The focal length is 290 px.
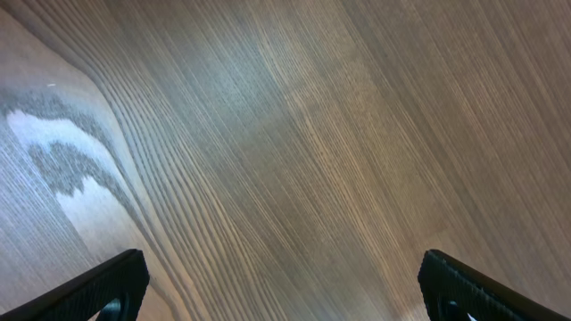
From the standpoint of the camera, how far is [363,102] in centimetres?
33.3

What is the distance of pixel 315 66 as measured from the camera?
0.325 metres

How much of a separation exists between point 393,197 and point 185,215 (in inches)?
9.46

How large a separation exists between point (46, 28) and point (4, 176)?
0.160m

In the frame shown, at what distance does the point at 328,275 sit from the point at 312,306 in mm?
41

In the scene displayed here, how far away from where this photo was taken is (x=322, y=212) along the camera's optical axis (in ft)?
1.096

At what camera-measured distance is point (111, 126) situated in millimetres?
307

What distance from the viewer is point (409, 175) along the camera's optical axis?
34.2 cm

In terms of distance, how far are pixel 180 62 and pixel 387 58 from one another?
23.2cm

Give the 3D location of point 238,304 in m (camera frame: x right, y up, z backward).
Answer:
(-0.055, -0.164, -0.330)

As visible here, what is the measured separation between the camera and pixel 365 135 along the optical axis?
1.098 ft

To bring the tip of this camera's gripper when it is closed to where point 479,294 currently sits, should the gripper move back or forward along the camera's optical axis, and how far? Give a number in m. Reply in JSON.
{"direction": "back", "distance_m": 0.028}

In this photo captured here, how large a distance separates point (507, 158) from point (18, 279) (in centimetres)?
57.4

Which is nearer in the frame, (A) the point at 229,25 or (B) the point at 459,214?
(A) the point at 229,25

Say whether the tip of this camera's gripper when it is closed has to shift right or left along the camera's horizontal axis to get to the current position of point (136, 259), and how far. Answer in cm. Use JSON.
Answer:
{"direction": "left", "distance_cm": 4.6}

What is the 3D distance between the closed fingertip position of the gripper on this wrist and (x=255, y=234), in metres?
0.240

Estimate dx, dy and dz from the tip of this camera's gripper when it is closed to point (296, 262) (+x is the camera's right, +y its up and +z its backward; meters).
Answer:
(0.012, -0.083, -0.239)

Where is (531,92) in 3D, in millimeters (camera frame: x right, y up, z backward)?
(300, 85, -352)

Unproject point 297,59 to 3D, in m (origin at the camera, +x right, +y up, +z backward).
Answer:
(0.012, 0.114, -0.323)

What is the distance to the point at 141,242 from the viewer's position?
31.6 centimetres

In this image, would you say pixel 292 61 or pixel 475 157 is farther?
pixel 475 157

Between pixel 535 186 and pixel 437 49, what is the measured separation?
0.697 ft

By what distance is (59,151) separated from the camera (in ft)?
0.995

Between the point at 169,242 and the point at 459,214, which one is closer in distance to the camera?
the point at 169,242

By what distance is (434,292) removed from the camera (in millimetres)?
87
